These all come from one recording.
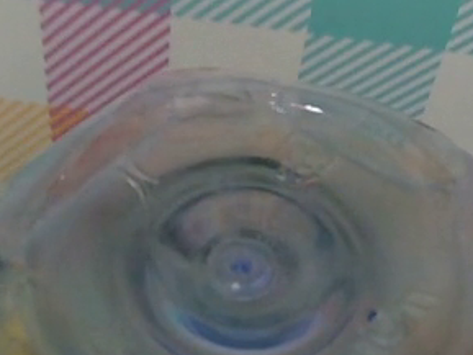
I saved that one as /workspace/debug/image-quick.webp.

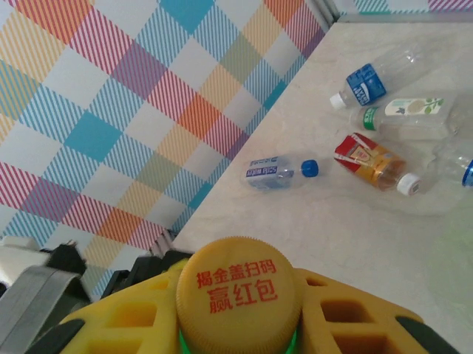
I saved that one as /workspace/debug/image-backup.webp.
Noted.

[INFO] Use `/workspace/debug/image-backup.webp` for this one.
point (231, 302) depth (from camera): 67 mm
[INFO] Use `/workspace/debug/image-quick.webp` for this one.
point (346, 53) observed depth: 410 mm
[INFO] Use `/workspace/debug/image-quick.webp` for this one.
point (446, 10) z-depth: 383 mm
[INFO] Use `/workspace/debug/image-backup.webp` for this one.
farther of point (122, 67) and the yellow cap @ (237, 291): point (122, 67)
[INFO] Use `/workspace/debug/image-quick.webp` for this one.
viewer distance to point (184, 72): 423 mm
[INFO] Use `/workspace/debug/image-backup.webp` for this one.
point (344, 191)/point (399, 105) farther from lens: point (344, 191)
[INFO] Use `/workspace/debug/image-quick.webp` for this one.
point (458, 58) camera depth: 406 mm
